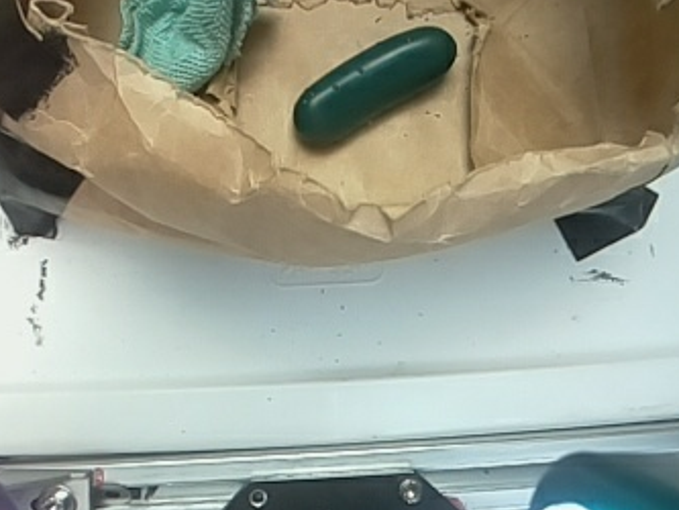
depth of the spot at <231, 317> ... 27.7 cm.
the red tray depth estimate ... Not in the image.
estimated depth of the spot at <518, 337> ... 28.8 cm.
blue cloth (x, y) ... <192, 9>
